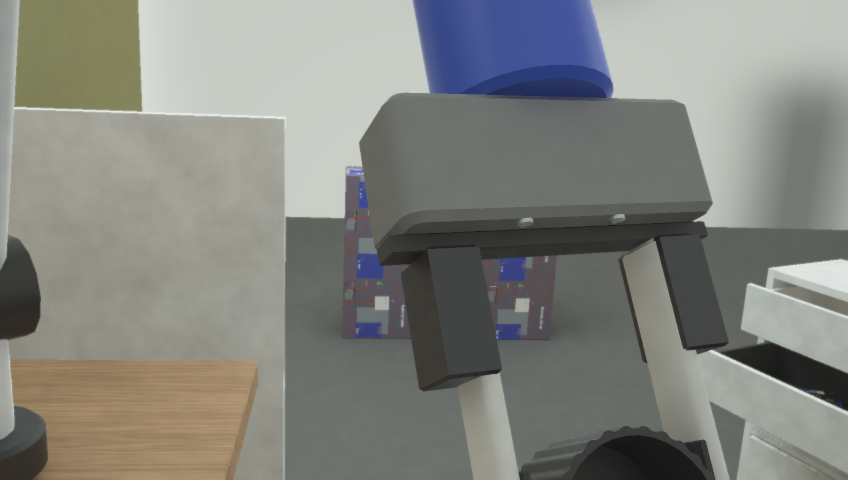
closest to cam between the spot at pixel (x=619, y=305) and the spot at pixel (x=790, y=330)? spot at pixel (x=790, y=330)
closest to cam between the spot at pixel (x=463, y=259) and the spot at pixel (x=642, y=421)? spot at pixel (x=463, y=259)
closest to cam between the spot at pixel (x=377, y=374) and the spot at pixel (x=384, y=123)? spot at pixel (x=384, y=123)
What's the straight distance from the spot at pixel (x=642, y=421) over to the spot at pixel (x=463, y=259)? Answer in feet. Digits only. 7.8
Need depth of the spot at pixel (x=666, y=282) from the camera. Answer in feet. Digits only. 0.9
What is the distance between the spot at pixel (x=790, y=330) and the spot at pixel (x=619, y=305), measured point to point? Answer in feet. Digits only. 6.4
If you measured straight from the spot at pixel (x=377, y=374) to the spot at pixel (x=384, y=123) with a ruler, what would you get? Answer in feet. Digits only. 8.3
